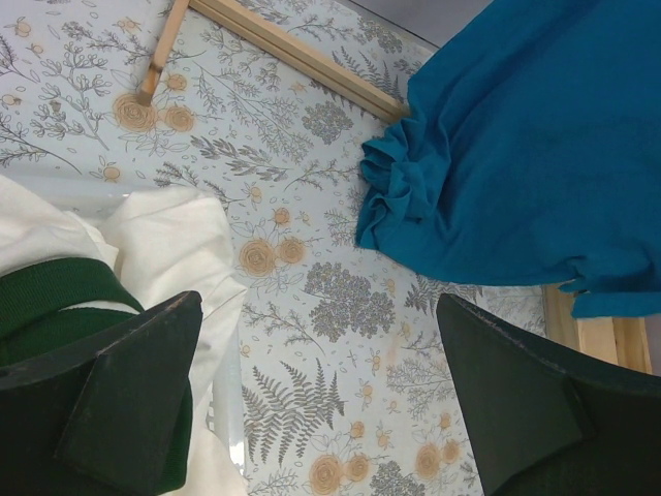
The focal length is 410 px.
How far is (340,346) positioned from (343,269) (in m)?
0.089

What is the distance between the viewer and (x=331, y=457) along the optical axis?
1.403 ft

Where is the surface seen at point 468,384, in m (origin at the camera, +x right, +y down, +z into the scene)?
(0.043, 0.039, 0.119)

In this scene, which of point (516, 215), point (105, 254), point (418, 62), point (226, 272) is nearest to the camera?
point (105, 254)

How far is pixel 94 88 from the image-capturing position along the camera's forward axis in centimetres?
36.8

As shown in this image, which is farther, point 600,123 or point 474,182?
point 474,182

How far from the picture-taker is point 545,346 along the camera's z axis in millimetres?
92

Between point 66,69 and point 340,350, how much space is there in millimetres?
383

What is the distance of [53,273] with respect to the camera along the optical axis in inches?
6.97

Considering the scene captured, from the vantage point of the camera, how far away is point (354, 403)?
454 mm

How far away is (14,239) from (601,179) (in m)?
0.485

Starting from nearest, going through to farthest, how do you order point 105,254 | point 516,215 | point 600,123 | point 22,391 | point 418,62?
1. point 22,391
2. point 105,254
3. point 600,123
4. point 516,215
5. point 418,62

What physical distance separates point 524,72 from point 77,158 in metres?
0.463

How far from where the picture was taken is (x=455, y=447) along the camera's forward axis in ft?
1.710

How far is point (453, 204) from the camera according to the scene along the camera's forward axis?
0.505 meters

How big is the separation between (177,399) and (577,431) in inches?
4.21

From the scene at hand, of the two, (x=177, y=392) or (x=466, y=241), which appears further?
(x=466, y=241)

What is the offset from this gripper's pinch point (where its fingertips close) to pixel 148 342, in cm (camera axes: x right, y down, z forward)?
(-4.4, 0.5, -4.5)

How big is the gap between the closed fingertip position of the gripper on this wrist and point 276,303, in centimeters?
28.2

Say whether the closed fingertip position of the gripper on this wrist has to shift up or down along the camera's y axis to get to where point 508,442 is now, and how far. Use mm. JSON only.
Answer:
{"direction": "down", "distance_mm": 27}

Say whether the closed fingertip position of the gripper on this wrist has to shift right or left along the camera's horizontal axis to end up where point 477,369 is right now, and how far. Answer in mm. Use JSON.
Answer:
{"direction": "right", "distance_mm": 44}

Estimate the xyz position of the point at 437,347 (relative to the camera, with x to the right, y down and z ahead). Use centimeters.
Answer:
(15.2, 12.6, 53.3)

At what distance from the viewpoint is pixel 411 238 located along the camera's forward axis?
1.677 ft

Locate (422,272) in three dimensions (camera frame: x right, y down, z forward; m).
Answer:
(0.131, 0.027, 0.529)

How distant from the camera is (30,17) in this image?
0.351 metres

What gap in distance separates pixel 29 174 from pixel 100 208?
4.41 inches

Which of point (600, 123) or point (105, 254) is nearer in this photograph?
point (105, 254)
